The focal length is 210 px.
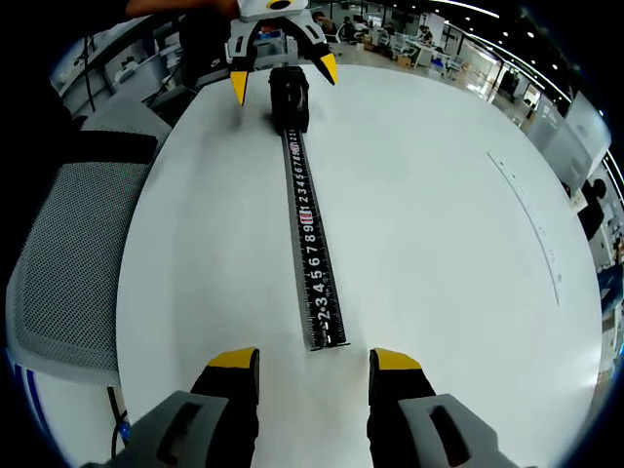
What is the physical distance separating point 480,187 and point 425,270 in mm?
167

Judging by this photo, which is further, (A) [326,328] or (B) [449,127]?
(B) [449,127]

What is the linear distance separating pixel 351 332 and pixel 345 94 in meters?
0.368

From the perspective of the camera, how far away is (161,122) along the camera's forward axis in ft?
0.880

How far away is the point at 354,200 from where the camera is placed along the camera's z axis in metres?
0.187

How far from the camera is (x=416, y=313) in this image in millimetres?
144

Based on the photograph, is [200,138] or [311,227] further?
[200,138]

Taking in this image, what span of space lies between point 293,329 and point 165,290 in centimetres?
12.4

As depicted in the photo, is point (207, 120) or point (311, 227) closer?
point (311, 227)

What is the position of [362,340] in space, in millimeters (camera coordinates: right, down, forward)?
(34, 67, 137)

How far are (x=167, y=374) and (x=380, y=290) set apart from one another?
0.198m

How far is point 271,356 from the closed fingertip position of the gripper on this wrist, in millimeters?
39

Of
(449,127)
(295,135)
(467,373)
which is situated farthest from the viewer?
(449,127)

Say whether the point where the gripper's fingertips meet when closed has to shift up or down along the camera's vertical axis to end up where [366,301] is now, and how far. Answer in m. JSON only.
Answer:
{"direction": "up", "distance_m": 0.022}

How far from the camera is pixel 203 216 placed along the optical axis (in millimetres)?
183

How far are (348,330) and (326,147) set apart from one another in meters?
0.194

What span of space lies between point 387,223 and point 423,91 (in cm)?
42.6

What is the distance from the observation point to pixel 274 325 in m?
0.142

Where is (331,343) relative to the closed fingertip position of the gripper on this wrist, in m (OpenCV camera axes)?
(0.007, 0.000, -0.002)

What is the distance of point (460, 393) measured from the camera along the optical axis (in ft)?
0.364

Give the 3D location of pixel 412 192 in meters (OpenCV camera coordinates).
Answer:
(0.102, -0.058, 0.193)

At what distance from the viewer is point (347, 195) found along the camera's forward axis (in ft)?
0.623

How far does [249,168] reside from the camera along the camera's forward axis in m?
0.209

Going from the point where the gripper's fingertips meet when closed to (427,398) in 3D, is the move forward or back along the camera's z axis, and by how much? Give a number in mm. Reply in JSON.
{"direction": "back", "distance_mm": 74}

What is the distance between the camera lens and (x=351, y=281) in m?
0.156

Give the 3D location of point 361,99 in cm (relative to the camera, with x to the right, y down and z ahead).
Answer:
(7.9, -25.3, 27.9)

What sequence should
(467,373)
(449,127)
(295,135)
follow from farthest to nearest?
1. (449,127)
2. (295,135)
3. (467,373)
